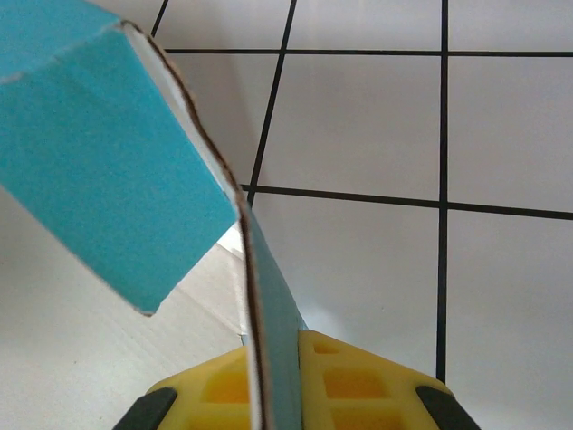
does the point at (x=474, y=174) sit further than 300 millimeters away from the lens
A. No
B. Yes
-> A.
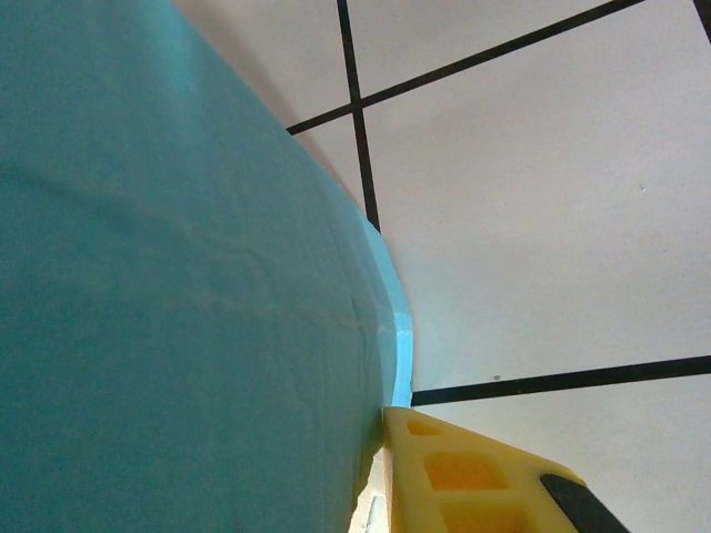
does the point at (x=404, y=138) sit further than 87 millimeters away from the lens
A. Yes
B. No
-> A.
